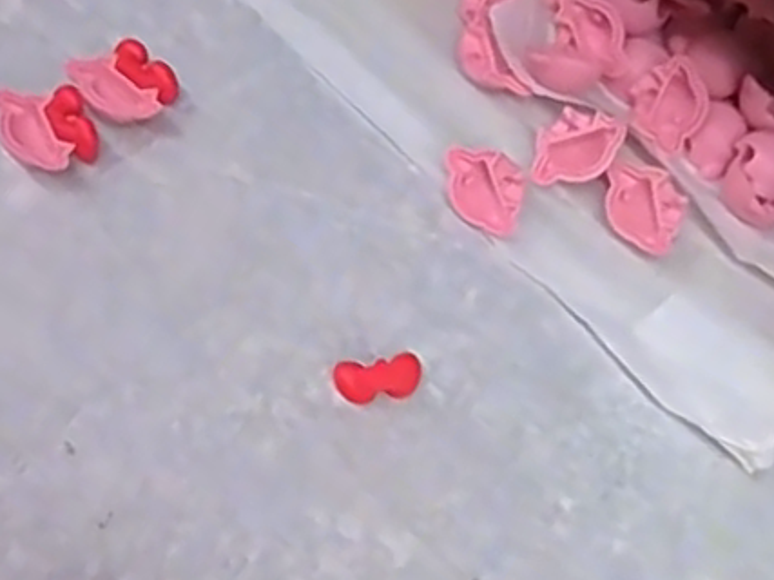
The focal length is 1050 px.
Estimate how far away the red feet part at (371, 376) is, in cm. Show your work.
Opposite edges: (331, 383), (422, 370)
Real size ~ 3.3 cm
Size in the image = sqrt((422 - 331)**2 + (383 - 370)**2) = 92 px
Depth = focal length * real size / size in the image = 1050 * 3.3 / 92 = 37.7 cm
